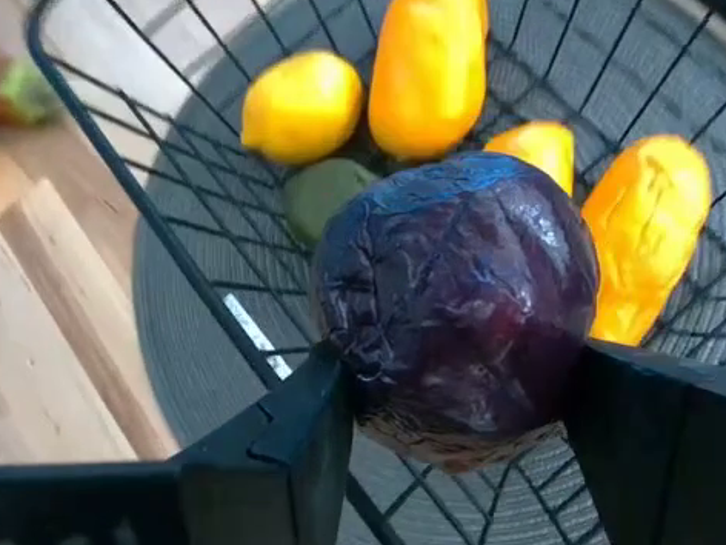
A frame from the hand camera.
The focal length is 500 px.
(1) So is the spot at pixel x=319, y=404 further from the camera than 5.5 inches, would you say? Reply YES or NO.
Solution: NO
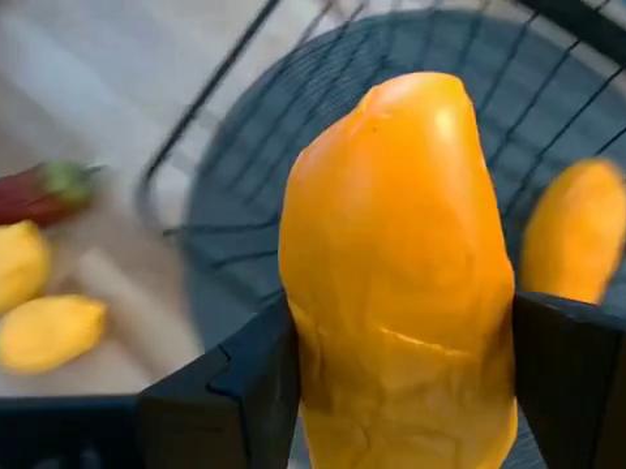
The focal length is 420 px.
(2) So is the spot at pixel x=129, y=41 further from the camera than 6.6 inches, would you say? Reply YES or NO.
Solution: YES
